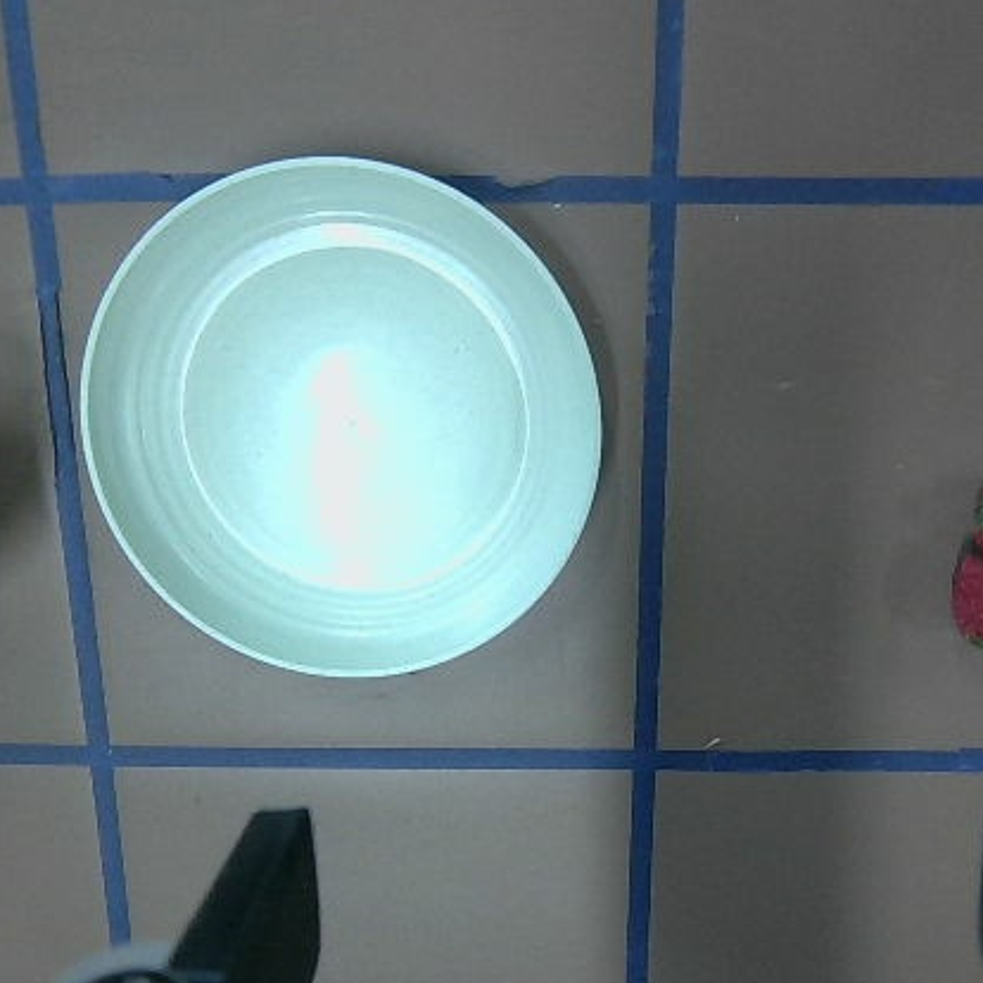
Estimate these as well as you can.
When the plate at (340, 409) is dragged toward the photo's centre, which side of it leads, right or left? right
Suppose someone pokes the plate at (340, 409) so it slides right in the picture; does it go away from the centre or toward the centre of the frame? toward the centre
